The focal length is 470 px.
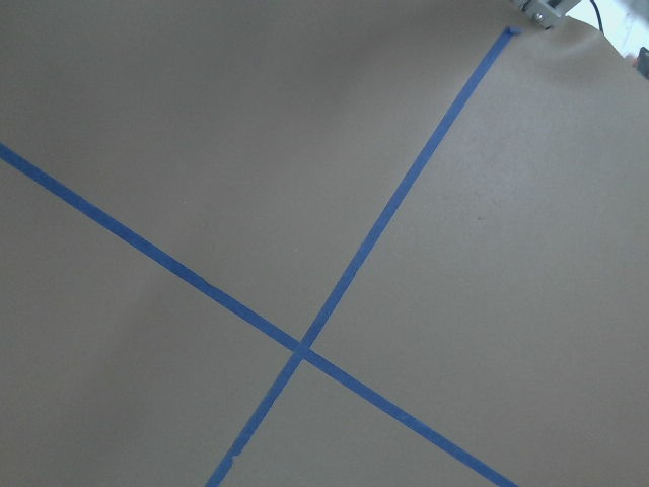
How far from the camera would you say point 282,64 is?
0.409m

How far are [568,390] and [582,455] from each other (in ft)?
0.204

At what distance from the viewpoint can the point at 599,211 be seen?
17.69 inches

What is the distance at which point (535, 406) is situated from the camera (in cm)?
43.2

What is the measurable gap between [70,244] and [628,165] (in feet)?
1.671

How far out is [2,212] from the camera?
0.371 m

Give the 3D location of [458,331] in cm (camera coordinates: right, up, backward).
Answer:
(12.0, -7.6, -42.4)

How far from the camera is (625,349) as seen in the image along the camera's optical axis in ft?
1.470

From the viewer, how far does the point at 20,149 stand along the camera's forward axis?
0.375 meters

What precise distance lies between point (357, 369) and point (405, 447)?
8.1cm

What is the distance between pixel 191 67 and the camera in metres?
0.397

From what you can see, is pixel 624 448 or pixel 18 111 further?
pixel 624 448

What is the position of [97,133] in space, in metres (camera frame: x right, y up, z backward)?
(-0.185, 0.092, -0.384)

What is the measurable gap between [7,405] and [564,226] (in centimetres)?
49.9

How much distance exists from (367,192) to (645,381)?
1.066ft

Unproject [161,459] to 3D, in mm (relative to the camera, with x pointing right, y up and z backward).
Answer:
(-132, -172, -381)

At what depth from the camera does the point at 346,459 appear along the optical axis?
1.325 feet

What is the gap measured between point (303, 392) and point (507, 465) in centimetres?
19.9

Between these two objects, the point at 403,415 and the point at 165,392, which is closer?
the point at 165,392

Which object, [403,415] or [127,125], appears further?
[403,415]

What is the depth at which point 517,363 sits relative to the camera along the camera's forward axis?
0.431m
